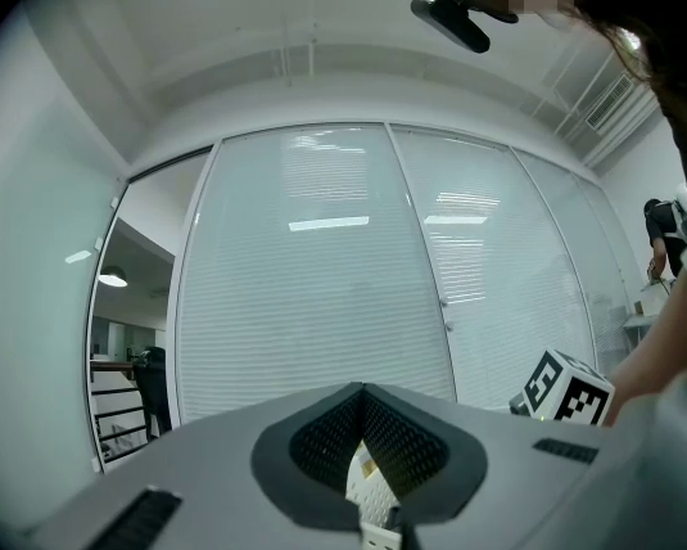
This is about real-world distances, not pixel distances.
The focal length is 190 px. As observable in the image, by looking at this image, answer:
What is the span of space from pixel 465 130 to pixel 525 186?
621 millimetres

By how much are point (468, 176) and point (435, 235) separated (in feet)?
1.80

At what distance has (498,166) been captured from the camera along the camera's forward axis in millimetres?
1033

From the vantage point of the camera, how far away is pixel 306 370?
623 mm

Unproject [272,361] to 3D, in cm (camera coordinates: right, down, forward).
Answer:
(-25.6, 30.3, 63.4)

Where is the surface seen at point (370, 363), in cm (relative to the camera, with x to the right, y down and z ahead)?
(9.1, 30.6, 62.7)

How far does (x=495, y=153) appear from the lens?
3.579 ft

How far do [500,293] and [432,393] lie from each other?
0.54 m

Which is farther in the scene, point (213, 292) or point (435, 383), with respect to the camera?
point (213, 292)

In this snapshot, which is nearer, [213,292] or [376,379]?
[376,379]

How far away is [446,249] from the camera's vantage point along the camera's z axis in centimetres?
77.8

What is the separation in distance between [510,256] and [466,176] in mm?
537

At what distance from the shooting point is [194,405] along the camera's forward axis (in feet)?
1.85

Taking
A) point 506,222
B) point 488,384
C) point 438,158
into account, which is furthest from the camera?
point 438,158

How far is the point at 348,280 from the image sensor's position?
0.73m

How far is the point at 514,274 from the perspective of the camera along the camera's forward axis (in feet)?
2.43

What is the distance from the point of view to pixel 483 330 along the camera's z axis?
2.133 feet

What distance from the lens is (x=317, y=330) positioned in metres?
0.67

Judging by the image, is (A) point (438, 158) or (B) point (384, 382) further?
(A) point (438, 158)

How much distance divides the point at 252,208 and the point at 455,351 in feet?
3.48

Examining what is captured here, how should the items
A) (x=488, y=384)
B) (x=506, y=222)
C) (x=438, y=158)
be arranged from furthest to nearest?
(x=438, y=158) → (x=506, y=222) → (x=488, y=384)

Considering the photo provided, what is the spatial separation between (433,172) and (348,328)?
0.94 meters

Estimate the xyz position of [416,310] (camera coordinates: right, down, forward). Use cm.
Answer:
(27.5, 13.2, 68.8)
